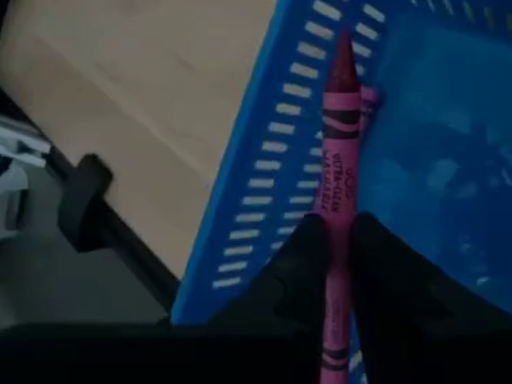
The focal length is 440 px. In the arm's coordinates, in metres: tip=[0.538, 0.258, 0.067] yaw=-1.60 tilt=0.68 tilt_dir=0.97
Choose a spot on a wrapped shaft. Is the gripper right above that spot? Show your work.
Wrapped shaft: pixel (333, 218)
Spot straight below the gripper: (427, 201)
Offset right in the picture ≈ 0.005 m, after correcting for the viewing angle (in raw pixels, the point is left of the landing spot)
Offset up in the picture ≈ 0.004 m
Picture right, in the arm's axes = (cos(yaw), sin(yaw)) = (cos(-1.60), sin(-1.60)) = (-0.029, -1.000)
Picture up, in the arm's axes = (-sin(yaw), cos(yaw)) = (1.000, -0.029)
Move = offset right * picture right + offset up * picture up = 0.005 * (-0.029, -1.000) + 0.004 * (1.000, -0.029) = (0.004, -0.005) m
New position = tip + move = (0.538, 0.258) + (0.004, -0.005) = (0.542, 0.253) m
Distance to move = sqrt(0.004^2 + (-0.005)^2) = 0.006 m
Lined up (within 0.02 m)? 0.006 < 0.02, so yes
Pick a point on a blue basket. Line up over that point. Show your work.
Blue basket: pixel (509, 139)
Spot straight below the gripper: (427, 201)
Offset right in the picture ≈ 0.028 m
Offset up in the picture ≈ 0.023 m
Picture right, in the arm's axes = (cos(yaw), sin(yaw)) = (cos(-1.60), sin(-1.60)) = (-0.029, -1.000)
Picture up, in the arm's axes = (-sin(yaw), cos(yaw)) = (1.000, -0.029)
Move = offset right * picture right + offset up * picture up = 0.028 * (-0.029, -1.000) + 0.023 * (1.000, -0.029) = (0.022, -0.029) m
New position = tip + move = (0.538, 0.258) + (0.022, -0.029) = (0.560, 0.229) m
Distance to move = sqrt(0.022^2 + (-0.029)^2) = 0.036 m
Lined up already (within 0.02 m)? 0.036 >= 0.02, so no
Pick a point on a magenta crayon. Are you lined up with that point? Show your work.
Magenta crayon: pixel (342, 139)
Spot straight below the gripper: (427, 201)
Offset right in the picture ≈ 0.008 m, after correcting for the viewing angle (in raw pixels, the point is left of the landing spot)
Offset up in the picture ≈ 0.021 m
Picture right, in the arm's axes = (cos(yaw), sin(yaw)) = (cos(-1.60), sin(-1.60)) = (-0.029, -1.000)
Picture up, in the arm's axes = (-sin(yaw), cos(yaw)) = (1.000, -0.029)
Move = offset right * picture right + offset up * picture up = 0.008 * (-0.029, -1.000) + 0.021 * (1.000, -0.029) = (0.021, -0.009) m
New position = tip + move = (0.538, 0.258) + (0.021, -0.009) = (0.559, 0.249) m
Distance to move = sqrt(0.021^2 + (-0.009)^2) = 0.023 m
Lined up (within 0.02 m)? 0.023 >= 0.02, so no
